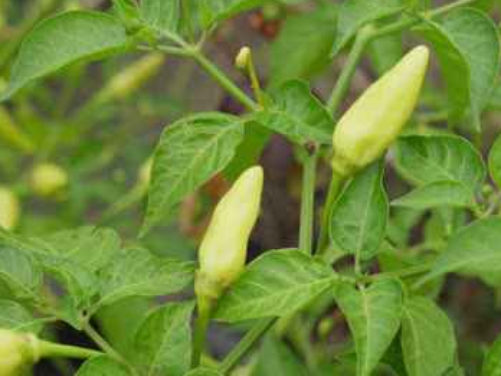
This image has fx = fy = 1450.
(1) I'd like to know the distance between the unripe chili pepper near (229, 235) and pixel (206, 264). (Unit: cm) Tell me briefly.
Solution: Roughly 1.2 cm.
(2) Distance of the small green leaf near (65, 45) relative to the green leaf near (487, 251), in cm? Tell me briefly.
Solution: It comes to 14.6 cm.
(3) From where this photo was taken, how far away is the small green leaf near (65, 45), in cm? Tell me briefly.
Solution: 44.1 cm from the camera.
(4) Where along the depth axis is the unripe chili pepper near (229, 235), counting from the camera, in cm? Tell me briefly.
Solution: Depth: 43.1 cm.
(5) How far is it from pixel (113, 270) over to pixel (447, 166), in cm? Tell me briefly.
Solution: My estimate is 10.4 cm.
